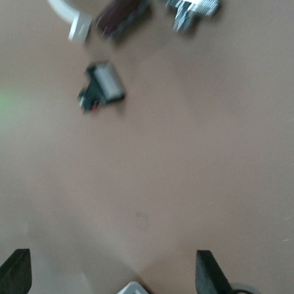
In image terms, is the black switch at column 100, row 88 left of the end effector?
yes
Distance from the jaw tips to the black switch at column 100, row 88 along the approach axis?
about 17.5 cm
